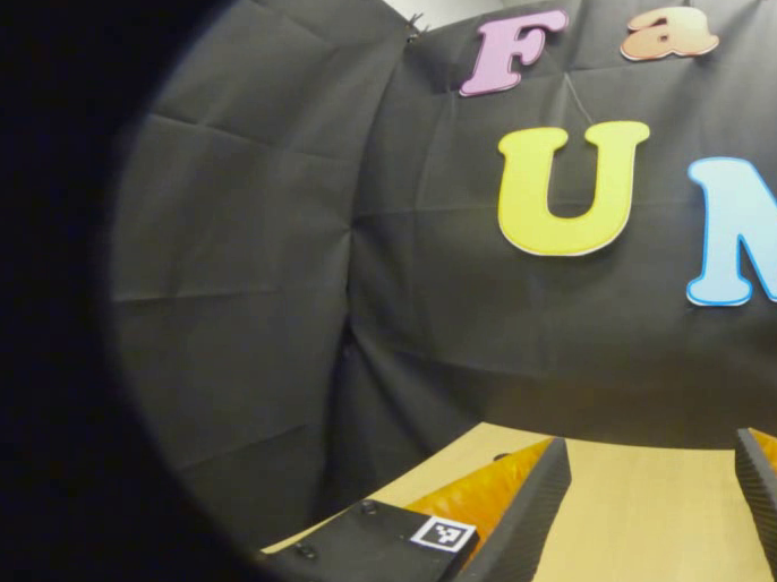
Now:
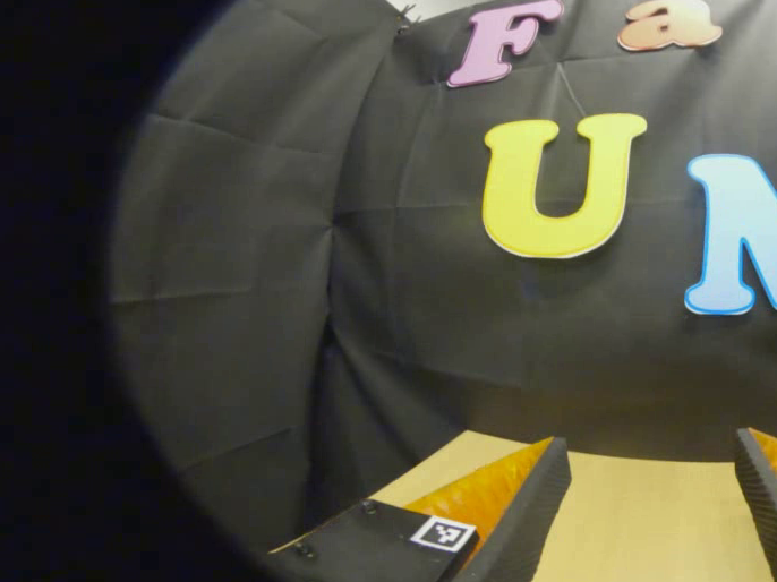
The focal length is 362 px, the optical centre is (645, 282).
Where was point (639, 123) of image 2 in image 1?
[642, 130]
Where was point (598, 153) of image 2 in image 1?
[605, 158]
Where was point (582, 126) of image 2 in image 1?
[590, 133]
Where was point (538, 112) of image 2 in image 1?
[548, 120]
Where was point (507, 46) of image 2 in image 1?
[516, 57]
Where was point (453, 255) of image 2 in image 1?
[469, 255]
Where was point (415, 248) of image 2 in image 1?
[432, 248]
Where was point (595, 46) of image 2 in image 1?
[599, 57]
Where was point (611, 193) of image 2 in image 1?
[617, 195]
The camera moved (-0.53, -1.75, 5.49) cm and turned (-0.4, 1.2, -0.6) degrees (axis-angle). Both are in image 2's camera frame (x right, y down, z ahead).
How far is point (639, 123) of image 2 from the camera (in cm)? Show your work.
Match in image 1: (642, 130)
Lens distortion: too large to triangulate
Depth ≈ 68.2 cm
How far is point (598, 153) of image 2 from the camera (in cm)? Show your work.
Match in image 1: (605, 158)
Lens distortion: too large to triangulate
Depth ≈ 68.9 cm
